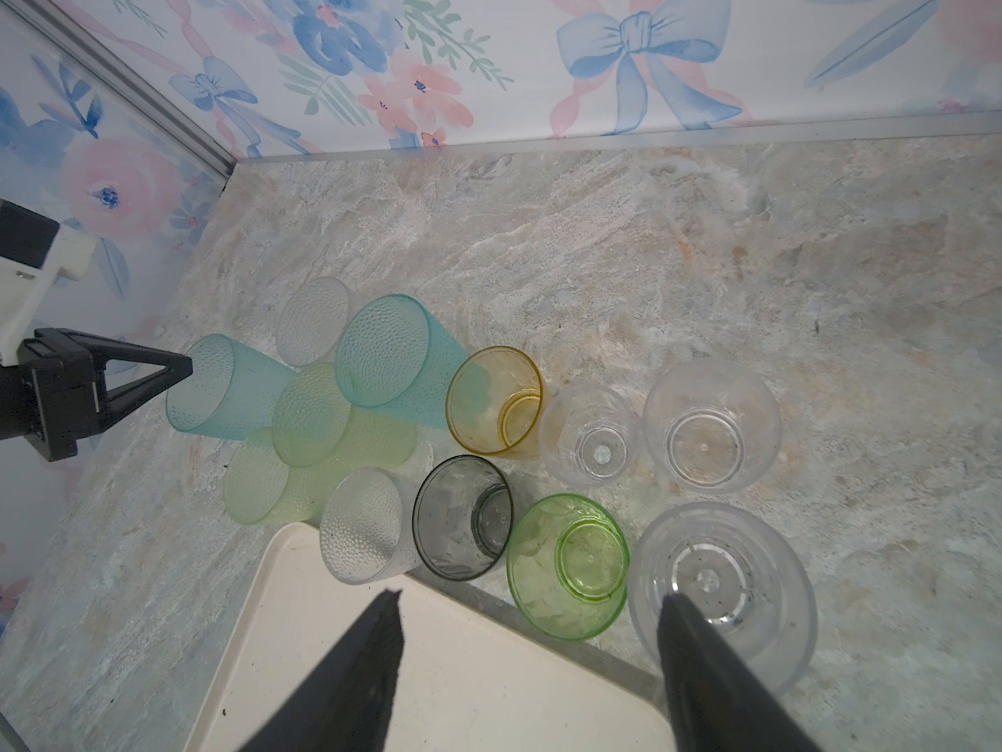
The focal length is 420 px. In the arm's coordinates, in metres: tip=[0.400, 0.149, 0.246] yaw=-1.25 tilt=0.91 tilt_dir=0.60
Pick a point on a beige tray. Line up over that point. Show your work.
Beige tray: at (489, 693)
Going straight down, the gripper lands at: (622, 583)
Gap right in the image ≈ -0.110 m
Gap up in the image ≈ -0.072 m
Image right, in the arm's axes = (cos(yaw), sin(yaw)) = (cos(-1.25), sin(-1.25)) = (0.315, -0.949)
Image up, in the arm's axes = (-sin(yaw), cos(yaw)) = (0.949, 0.315)
Move = gap right × image right + gap up × image up = -0.110 × (0.315, -0.949) + (-0.072) × (0.949, 0.315) = (-0.103, 0.082) m
Target = tip + move = (0.400, 0.149) + (-0.103, 0.082) = (0.297, 0.231) m
Distance to move = √((-0.103)² + 0.082²) = 0.132 m
Lined up already (within 0.02 m)? 0.132 ≥ 0.02, so no
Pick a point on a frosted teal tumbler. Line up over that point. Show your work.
Frosted teal tumbler: at (401, 356)
Going straight down, the gripper lands at: (622, 583)
Gap right in the image ≈ -0.133 m
Gap up in the image ≈ 0.133 m
Image right, in the arm's axes = (cos(yaw), sin(yaw)) = (cos(-1.25), sin(-1.25)) = (0.315, -0.949)
Image up, in the arm's axes = (-sin(yaw), cos(yaw)) = (0.949, 0.315)
Move = gap right × image right + gap up × image up = -0.133 × (0.315, -0.949) + 0.133 × (0.949, 0.315) = (0.084, 0.168) m
Target = tip + move = (0.400, 0.149) + (0.084, 0.168) = (0.484, 0.317) m
Distance to move = √(0.084² + 0.168²) = 0.188 m
Lined up already (within 0.02 m)? 0.188 ≥ 0.02, so no
